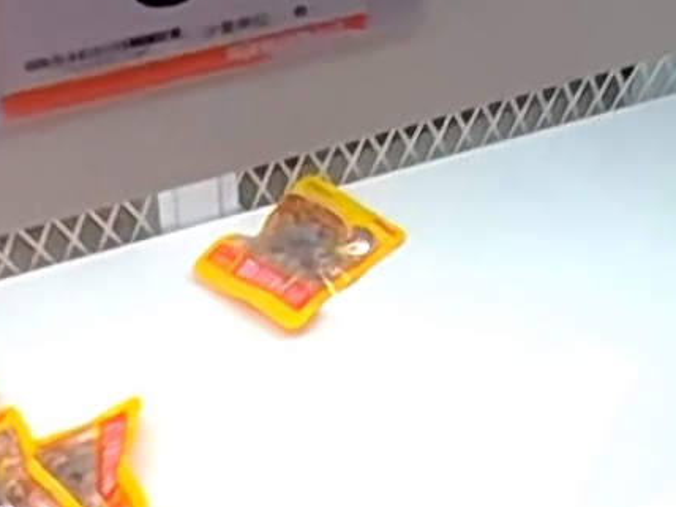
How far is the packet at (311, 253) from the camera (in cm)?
75.4
